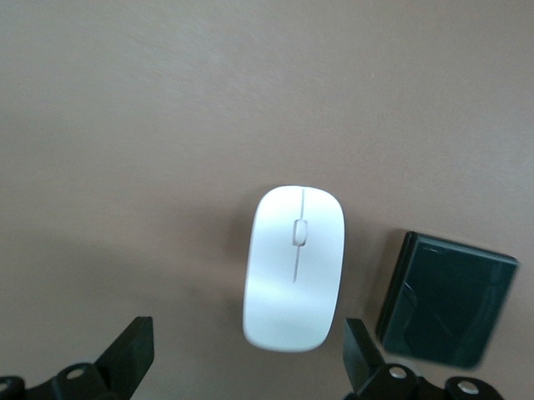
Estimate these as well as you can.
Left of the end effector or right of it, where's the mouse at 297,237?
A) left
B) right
B
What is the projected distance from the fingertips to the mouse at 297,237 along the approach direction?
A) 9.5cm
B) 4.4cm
B
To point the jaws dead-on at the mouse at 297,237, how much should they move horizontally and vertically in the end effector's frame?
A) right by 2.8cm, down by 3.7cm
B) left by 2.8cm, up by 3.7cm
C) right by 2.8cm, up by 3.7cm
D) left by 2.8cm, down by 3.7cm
C
